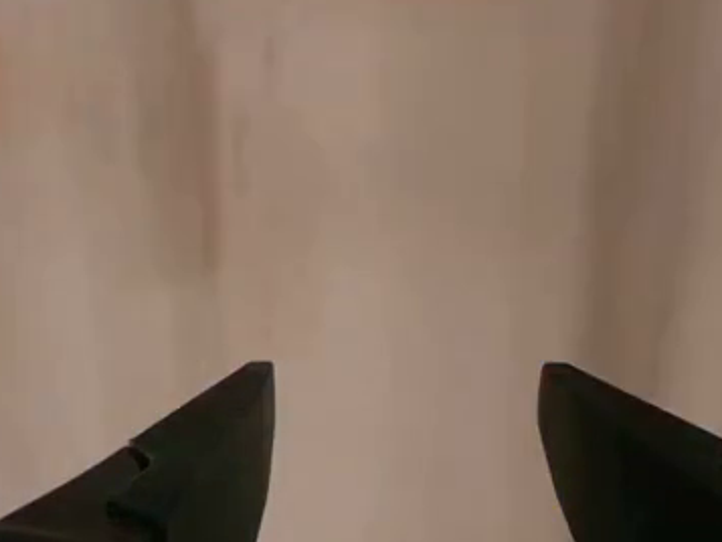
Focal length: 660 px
Question: i need the depth for point (478,35)
Answer in cm.
Answer: About 17.3 centimetres

Question: I want to know how far point (354,166) is from the camera. Answer in cm.
Answer: About 18.5 centimetres

Question: In three-dimensional space, how far apart are point (702,290) and point (363,474), in cm?
Answer: About 11.5 centimetres

Question: Tell me the distance from the viewpoint to point (217,328). Answer in cm.
Answer: About 20.1 centimetres

Question: How long would a straight line from point (217,328) to point (490,506) be, in cm?
Answer: About 10.3 centimetres

Question: How far is point (702,290) from where the picture was taken, in cm?
Answer: About 18.4 centimetres

Question: what is distance of point (498,344) to the camera
Answer in cm.
Answer: About 19.3 centimetres

Question: What is the distance between the camera and point (490,506), in cm?
Answer: About 20.7 centimetres

